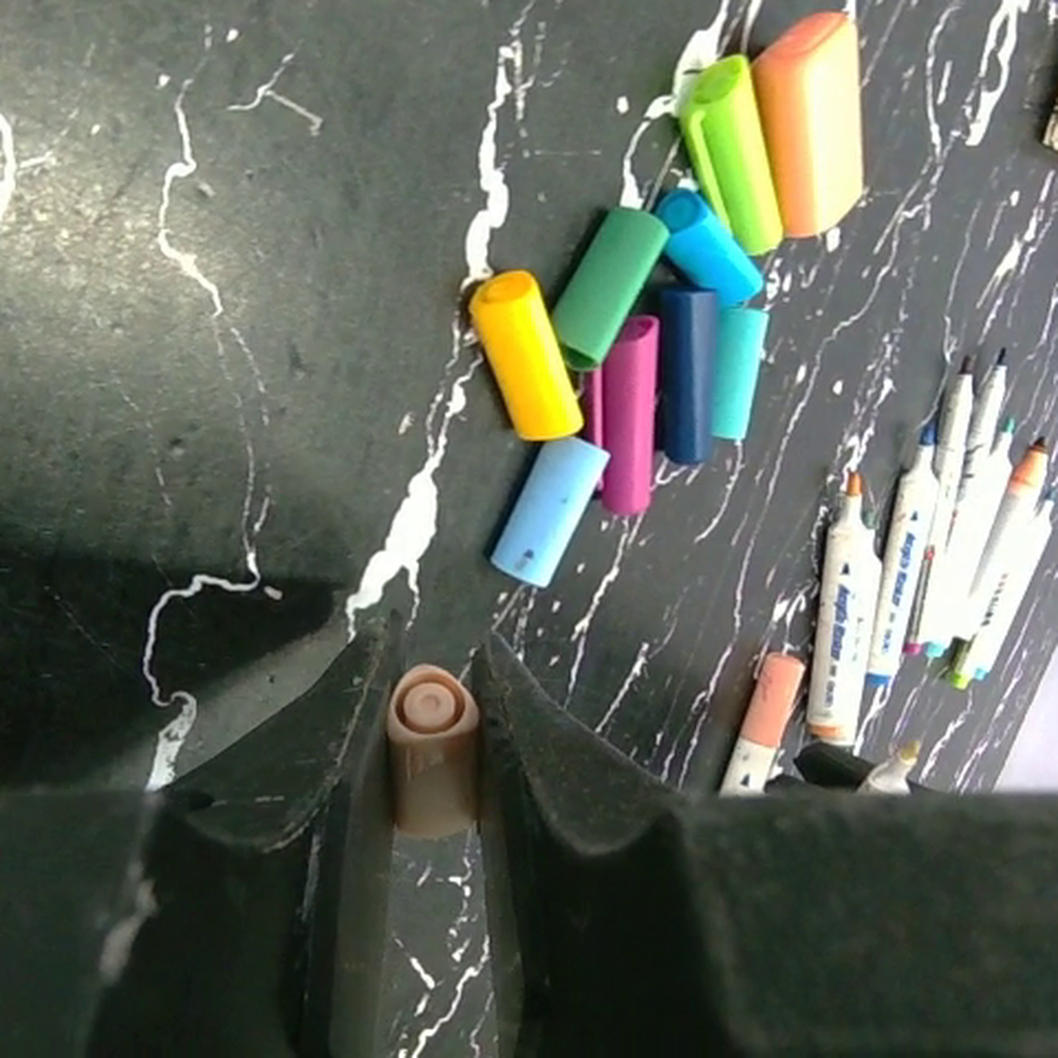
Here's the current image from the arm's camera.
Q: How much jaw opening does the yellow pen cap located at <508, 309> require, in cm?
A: 1.2 centimetres
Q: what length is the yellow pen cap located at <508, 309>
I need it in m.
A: 0.031 metres
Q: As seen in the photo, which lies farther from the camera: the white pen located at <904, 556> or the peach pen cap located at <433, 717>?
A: the white pen
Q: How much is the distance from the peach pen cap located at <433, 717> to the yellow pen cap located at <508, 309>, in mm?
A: 69 millimetres
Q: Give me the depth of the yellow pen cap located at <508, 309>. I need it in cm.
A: 14.6 centimetres
